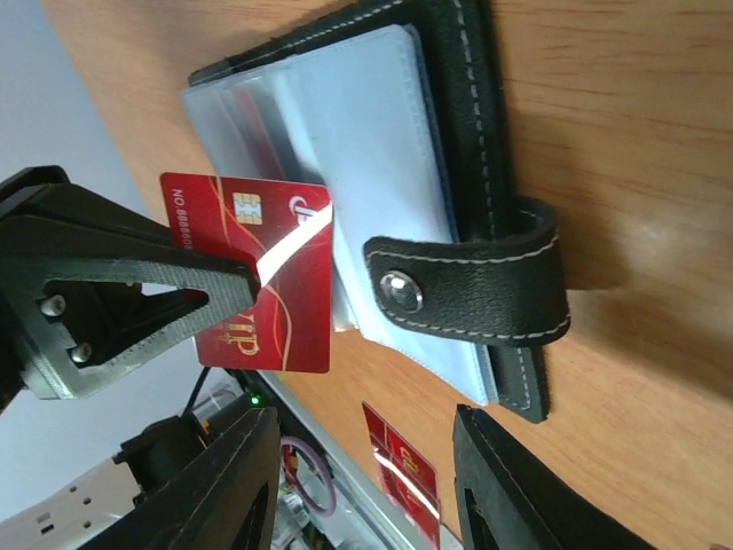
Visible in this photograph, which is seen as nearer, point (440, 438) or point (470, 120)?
point (470, 120)

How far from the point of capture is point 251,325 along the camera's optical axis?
0.562 ft

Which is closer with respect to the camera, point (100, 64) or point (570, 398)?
point (570, 398)

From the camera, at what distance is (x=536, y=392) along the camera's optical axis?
0.356 ft

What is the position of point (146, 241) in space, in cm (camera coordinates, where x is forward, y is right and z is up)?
(15.0, -7.3, 1.0)

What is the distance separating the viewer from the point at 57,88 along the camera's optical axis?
501 mm

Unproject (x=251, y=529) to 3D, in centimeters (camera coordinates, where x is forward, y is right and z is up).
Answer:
(8.1, -2.0, -4.7)

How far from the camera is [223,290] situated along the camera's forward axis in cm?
15.3

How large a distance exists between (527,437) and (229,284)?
10.5 cm

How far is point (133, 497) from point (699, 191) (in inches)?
17.71

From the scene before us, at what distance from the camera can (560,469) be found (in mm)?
124

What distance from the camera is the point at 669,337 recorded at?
77 millimetres

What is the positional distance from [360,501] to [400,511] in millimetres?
106

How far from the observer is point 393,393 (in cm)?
19.8

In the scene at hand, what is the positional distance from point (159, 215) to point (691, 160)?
1.686ft

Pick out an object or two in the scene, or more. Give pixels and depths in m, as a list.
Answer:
- red credit card (265, 285): 0.160 m

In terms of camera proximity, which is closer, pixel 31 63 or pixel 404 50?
pixel 404 50

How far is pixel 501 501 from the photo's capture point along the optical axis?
0.221 ft
